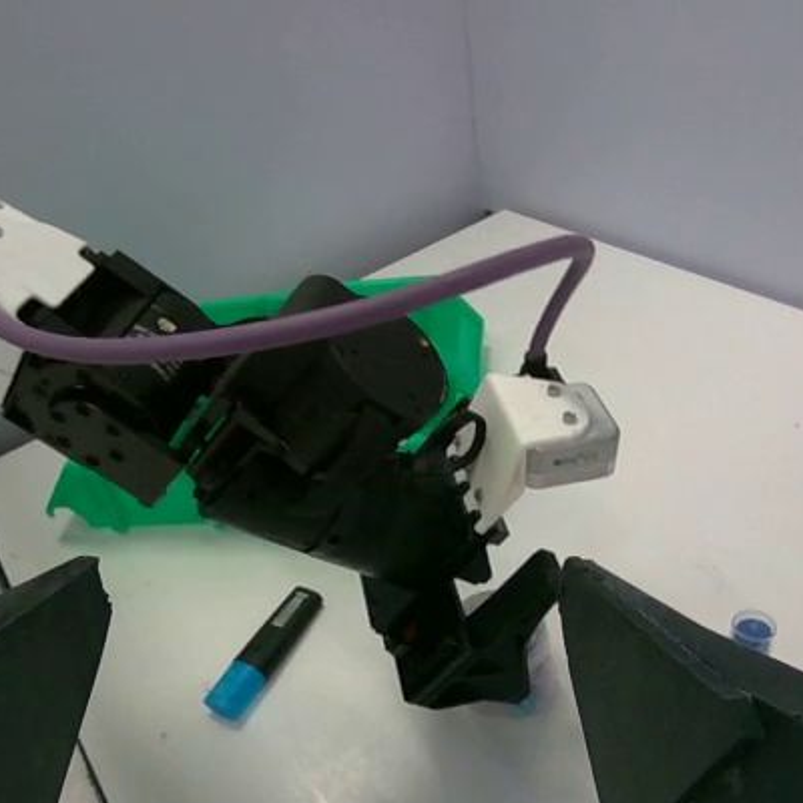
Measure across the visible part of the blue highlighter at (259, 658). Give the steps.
Real size ≈ 10.3 cm
Edges: (217, 715), (311, 590)
Size in the image = √((311 - 217)² + (715 - 590)²) = 156 px
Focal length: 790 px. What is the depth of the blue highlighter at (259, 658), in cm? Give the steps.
Distance from the camera = focal length × real size / size in the image = 790 × 10.3 / 156 = 52.2 cm
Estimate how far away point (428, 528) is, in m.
0.36
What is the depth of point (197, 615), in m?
0.56
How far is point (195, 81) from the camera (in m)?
0.76
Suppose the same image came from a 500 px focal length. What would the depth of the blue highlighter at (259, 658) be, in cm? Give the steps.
Distance from the camera = focal length × real size / size in the image = 500 × 10.3 / 156 = 33.0 cm
